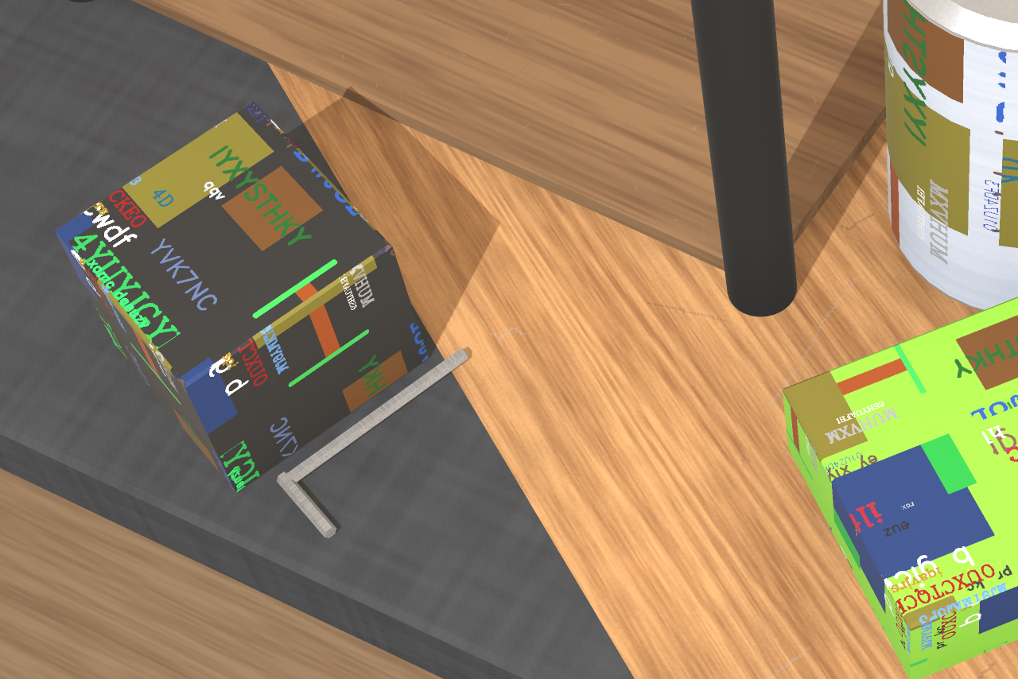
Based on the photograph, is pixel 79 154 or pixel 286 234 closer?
pixel 286 234

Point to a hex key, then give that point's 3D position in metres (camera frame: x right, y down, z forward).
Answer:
(353, 435), at (-0.040, 0.025, 0.595)

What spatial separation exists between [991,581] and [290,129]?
0.25m

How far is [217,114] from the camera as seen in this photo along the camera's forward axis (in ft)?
2.19

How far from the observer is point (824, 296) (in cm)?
60.0

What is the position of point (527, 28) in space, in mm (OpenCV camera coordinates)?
(5, -90, 662)

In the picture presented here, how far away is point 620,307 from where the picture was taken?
60.8cm

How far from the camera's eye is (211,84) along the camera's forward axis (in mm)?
675

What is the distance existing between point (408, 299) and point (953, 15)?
159mm

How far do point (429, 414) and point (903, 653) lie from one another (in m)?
0.14

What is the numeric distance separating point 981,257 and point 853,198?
0.06 meters

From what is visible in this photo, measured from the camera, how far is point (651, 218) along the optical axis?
616 millimetres

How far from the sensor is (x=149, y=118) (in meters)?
0.67

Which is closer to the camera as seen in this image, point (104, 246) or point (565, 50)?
point (104, 246)

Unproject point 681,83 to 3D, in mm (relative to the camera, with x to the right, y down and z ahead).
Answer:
(48, -71, 641)

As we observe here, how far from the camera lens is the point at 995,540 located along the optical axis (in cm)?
52.1

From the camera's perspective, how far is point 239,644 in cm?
165.5

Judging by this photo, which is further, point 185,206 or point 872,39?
point 872,39
